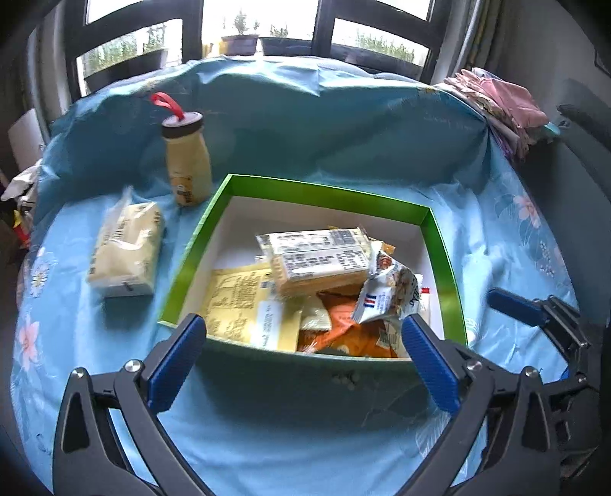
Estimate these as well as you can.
From the look of it, the surface at 361,420 is 17.6 cm from the camera.
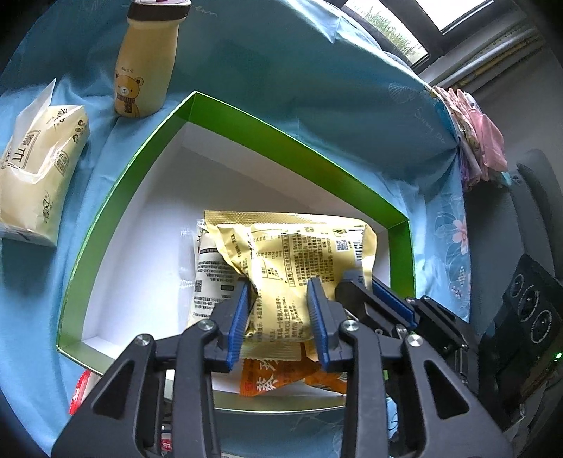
From the look of it, the surface at 177,207 is 17.3 cm from the camera.
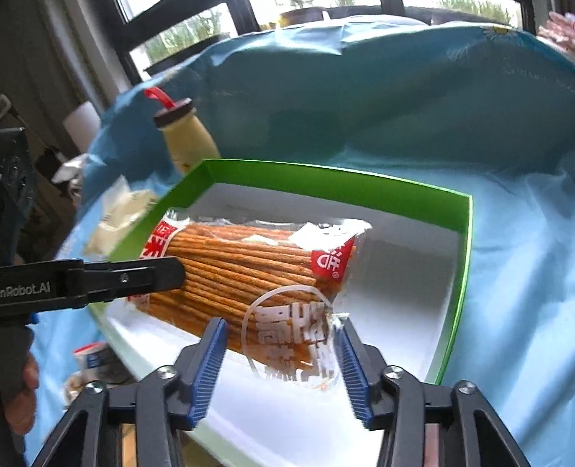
From the look of it, the surface at 428,258 is 19.5 cm from the camera.
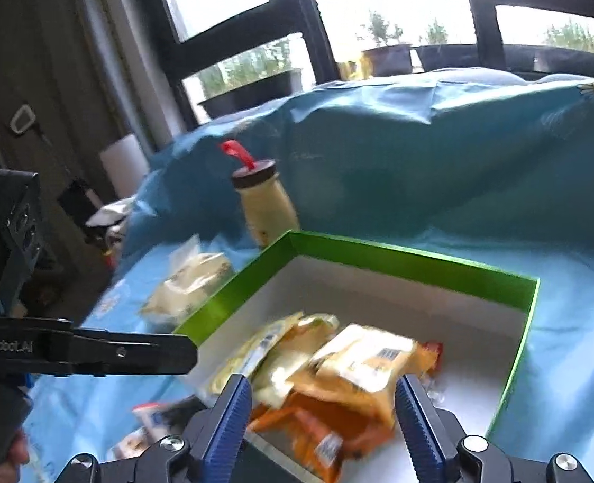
From the look of it, the surface at 286,392 is 20.6 cm from the camera.
